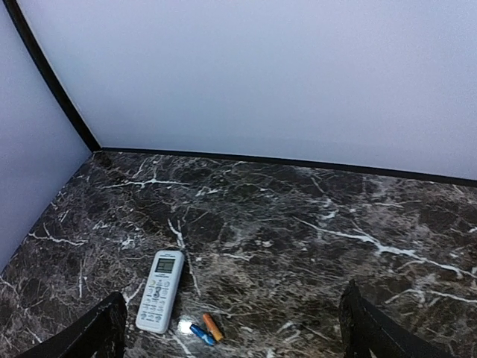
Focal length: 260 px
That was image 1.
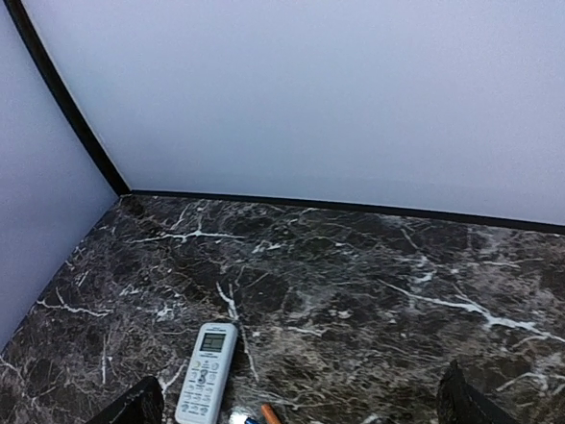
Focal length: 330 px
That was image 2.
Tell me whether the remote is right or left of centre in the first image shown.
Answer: Left
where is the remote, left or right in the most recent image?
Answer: Left
